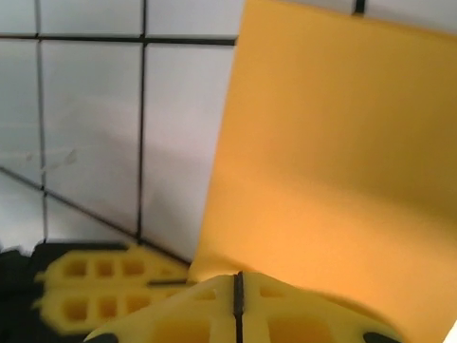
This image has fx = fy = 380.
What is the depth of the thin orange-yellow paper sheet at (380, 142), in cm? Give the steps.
Actual size ~ 8.9 cm
Edges: (348, 298), (404, 27)
Apparent size = sqrt((404 - 348)**2 + (298 - 27)**2) = 277 px
Distance from the camera = focal length * actual size / apparent size = 380 * 8.9 / 277 = 12.2 cm
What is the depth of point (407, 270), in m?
0.12
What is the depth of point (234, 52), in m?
0.14
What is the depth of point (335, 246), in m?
0.13
